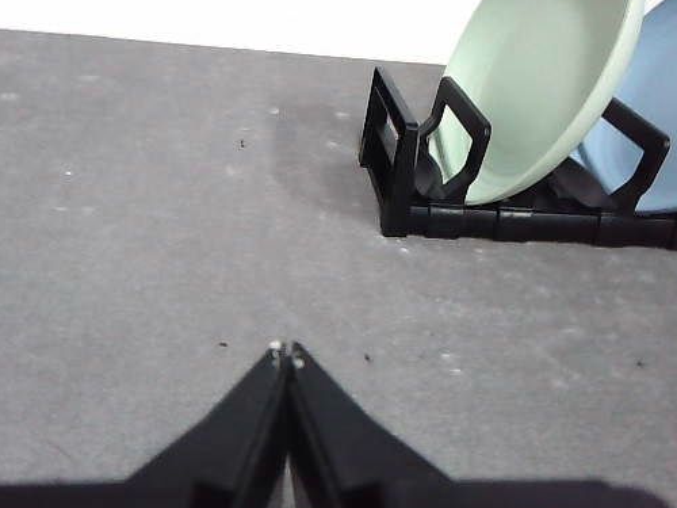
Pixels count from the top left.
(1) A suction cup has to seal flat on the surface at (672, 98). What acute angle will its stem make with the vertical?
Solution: approximately 66°
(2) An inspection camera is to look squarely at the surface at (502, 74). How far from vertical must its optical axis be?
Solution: approximately 69°
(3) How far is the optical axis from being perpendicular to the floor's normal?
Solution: approximately 33°
